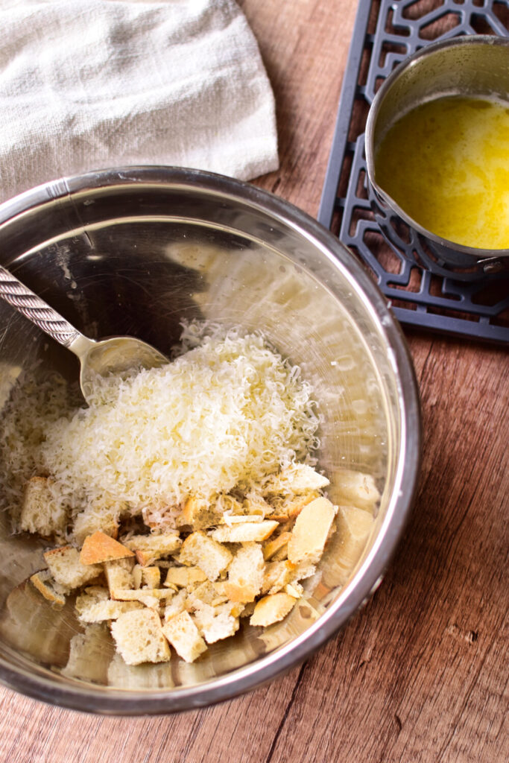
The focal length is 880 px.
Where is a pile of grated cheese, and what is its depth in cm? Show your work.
Location: (184, 426)
Edges: (44, 470), (310, 387)
Apparent size = √((310 − 44)² + (470 − 387)²) = 279 px
Actual size ≈ 13.9 cm
Depth = focal length × actual size / apparent size = 880 × 13.9 / 279 = 43.8 cm
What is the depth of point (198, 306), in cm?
46.8
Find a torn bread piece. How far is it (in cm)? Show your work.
Location: (311, 532)
Edges: (296, 564), (326, 498)
Apparent size = √((326 − 296)² + (564 − 498)²) = 72 px
Actual size ≈ 3.4 cm
Depth = focal length × actual size / apparent size = 880 × 3.4 / 72 = 41.6 cm
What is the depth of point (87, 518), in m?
0.437
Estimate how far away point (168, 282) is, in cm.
45.5
